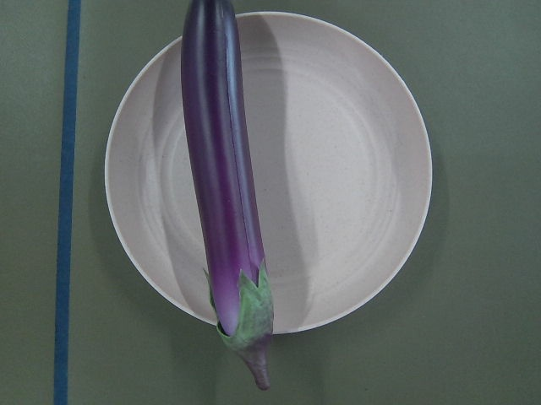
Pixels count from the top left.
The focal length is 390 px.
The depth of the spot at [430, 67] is 31 centimeters.
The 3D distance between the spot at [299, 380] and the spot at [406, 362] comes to 8 centimeters.
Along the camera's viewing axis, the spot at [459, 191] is 30 centimeters out.
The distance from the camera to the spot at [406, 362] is 29 centimeters.
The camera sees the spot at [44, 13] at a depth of 31 centimeters.
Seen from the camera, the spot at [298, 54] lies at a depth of 30 centimeters.
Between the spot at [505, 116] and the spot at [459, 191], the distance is 7 centimeters.
